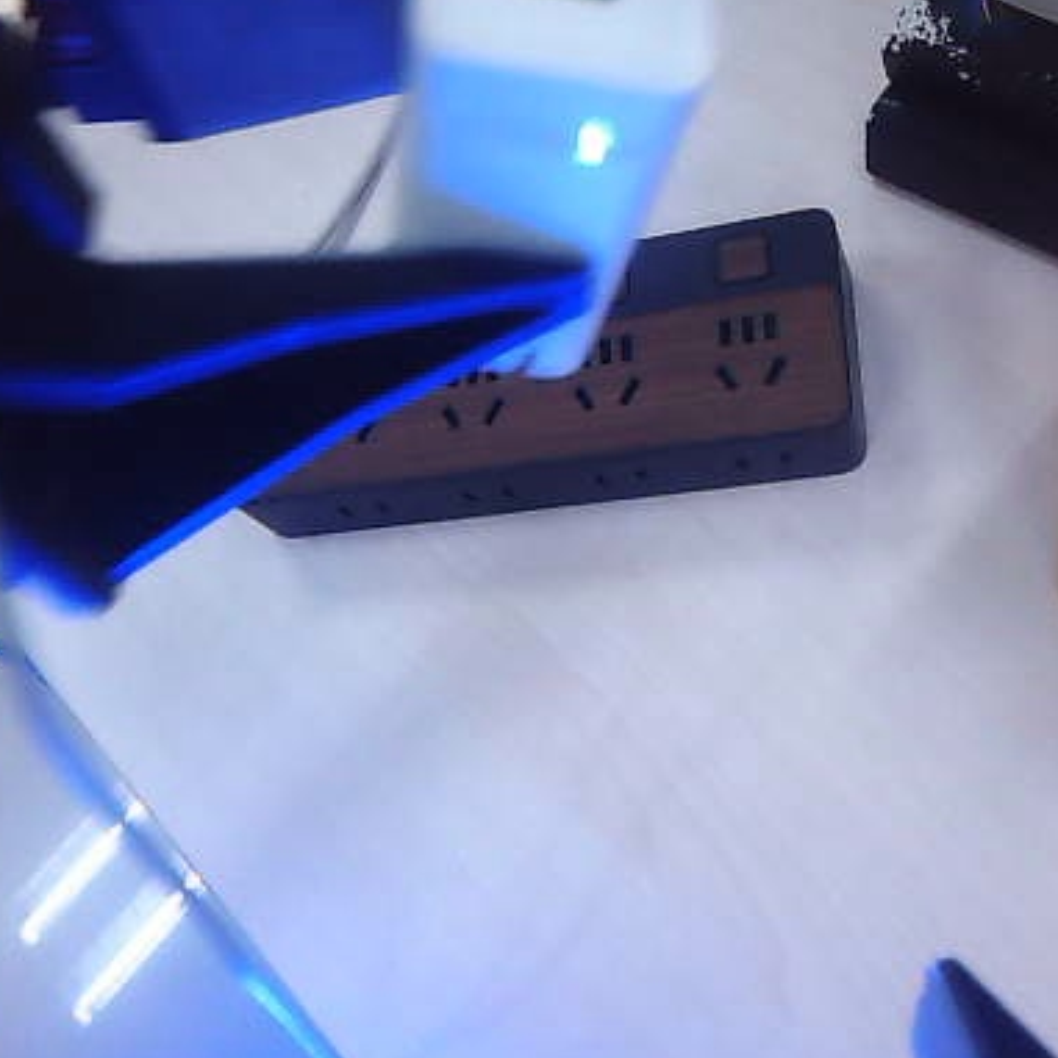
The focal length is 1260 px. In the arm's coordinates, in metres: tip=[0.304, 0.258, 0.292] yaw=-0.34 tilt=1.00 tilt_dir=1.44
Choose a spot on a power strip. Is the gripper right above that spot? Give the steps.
Power strip: at (717, 381)
Spot straight below the gripper: (848, 1041)
Offset right in the image ≈ -0.018 m
Offset up in the image ≈ 0.169 m
Image right, in the arm's axes = (cos(yaw), sin(yaw)) = (cos(-0.34), sin(-0.34)) = (0.943, -0.333)
Image up, in the arm's axes = (-sin(yaw), cos(yaw)) = (0.333, 0.943)
Move = offset right · image right + offset up · image up = -0.018 · (0.943, -0.333) + 0.169 · (0.333, 0.943) = (0.039, 0.165) m
Target = tip + move = (0.304, 0.258) + (0.039, 0.165) = (0.343, 0.423) m
Length of the move = √(0.039² + 0.165²) = 0.170 m
Lined up (within 0.02 m)? 0.170 ≥ 0.02, so no
